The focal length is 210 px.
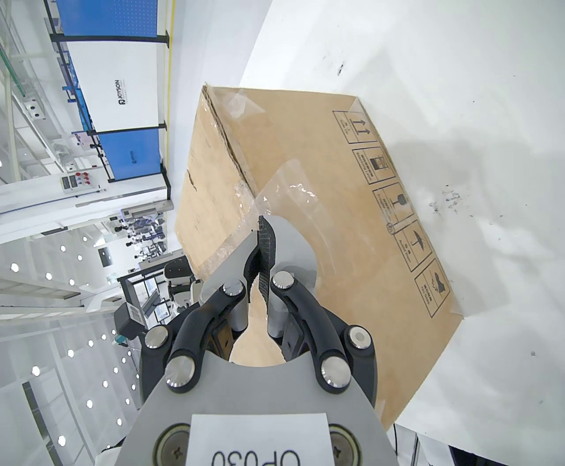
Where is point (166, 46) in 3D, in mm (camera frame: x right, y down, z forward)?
(-1210, -2103, 2369)

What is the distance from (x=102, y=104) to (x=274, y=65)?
3517mm

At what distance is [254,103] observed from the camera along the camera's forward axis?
0.455 feet

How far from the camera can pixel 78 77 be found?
7.368 feet

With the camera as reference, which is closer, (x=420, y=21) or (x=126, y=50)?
(x=420, y=21)

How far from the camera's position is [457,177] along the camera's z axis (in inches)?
6.17

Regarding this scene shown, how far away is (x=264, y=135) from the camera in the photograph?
0.448 ft

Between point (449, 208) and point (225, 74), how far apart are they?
1.810m

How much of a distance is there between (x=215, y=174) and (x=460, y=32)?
0.205m

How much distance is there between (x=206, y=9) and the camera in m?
1.462

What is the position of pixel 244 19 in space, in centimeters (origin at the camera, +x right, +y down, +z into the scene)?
(-14.6, -121.8, 117.5)

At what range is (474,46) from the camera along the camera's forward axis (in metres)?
0.123

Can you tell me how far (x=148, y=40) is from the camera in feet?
7.305

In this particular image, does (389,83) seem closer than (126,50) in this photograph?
Yes

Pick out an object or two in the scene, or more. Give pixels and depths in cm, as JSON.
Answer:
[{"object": "box", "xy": [375, 247], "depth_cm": 15.4}]

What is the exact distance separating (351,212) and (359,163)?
48 mm

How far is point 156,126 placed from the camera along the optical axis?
10.871ft

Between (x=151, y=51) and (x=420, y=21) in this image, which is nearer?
(x=420, y=21)
